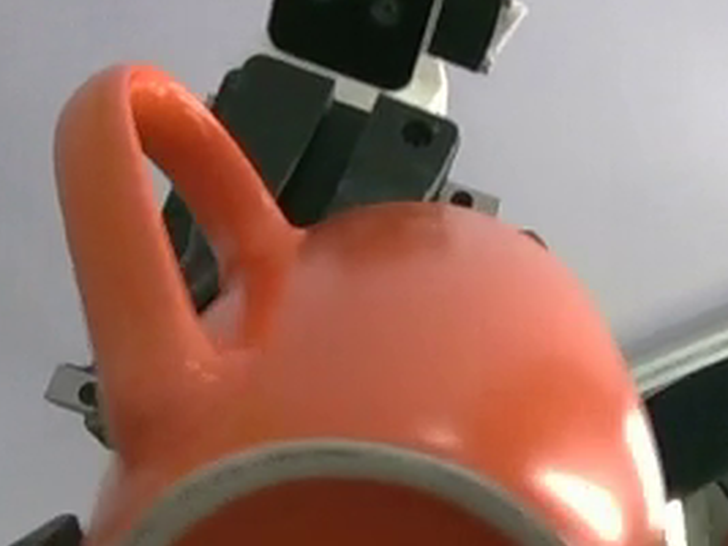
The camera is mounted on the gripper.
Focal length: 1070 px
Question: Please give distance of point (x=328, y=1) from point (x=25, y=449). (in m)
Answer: I get 0.579 m.

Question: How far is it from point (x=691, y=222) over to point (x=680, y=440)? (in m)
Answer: That's roughly 0.200 m.

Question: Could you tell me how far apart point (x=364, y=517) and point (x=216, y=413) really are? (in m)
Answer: Best guess: 0.019 m.

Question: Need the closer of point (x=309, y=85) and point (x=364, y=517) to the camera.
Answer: Point (x=364, y=517) sits closer.

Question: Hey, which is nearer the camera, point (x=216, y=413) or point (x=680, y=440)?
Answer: Point (x=216, y=413) is closest.

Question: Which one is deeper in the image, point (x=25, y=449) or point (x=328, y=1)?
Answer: Probably point (x=25, y=449).

